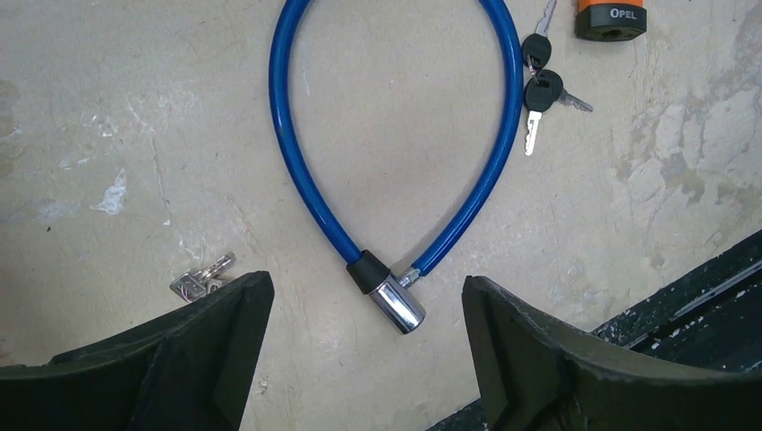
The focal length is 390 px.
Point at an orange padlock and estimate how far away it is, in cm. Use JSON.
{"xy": [612, 21], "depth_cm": 26.0}
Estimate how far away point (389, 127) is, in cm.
26.5
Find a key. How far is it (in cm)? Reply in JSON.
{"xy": [536, 47], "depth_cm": 27.2}
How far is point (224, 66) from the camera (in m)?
0.244
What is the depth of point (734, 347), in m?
0.325
